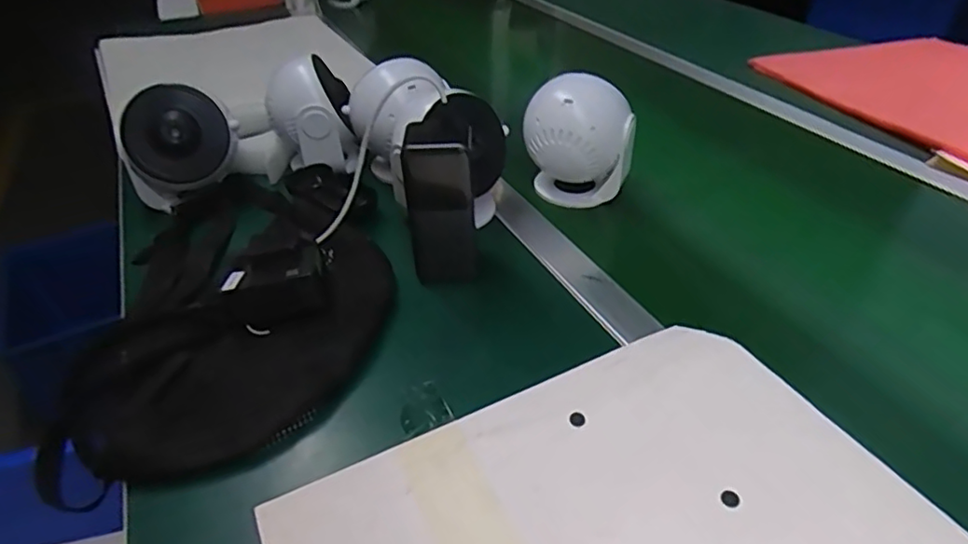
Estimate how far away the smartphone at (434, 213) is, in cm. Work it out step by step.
Edge pixels: (433, 145), (448, 282)
Actual span parallel to the image plane ≈ 11.3 cm
Span in the image = √((448 - 433)² + (282 - 145)²) = 138 px
Focal length ≈ 600 px
Distance from the camera = focal length · actual span / span in the image = 600 · 11.3 / 138 = 49.1 cm
